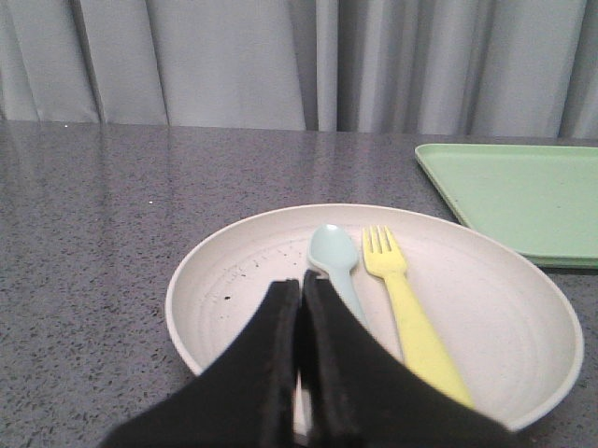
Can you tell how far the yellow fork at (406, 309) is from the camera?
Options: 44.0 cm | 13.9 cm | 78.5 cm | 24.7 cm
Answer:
24.7 cm
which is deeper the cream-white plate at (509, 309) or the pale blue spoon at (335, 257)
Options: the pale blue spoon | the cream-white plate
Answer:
the pale blue spoon
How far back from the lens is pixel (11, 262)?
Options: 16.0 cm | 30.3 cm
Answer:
30.3 cm
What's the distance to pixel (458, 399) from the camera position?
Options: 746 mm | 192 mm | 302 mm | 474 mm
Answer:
192 mm
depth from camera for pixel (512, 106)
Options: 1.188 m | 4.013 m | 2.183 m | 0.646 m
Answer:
0.646 m
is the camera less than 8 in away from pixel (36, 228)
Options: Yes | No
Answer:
No
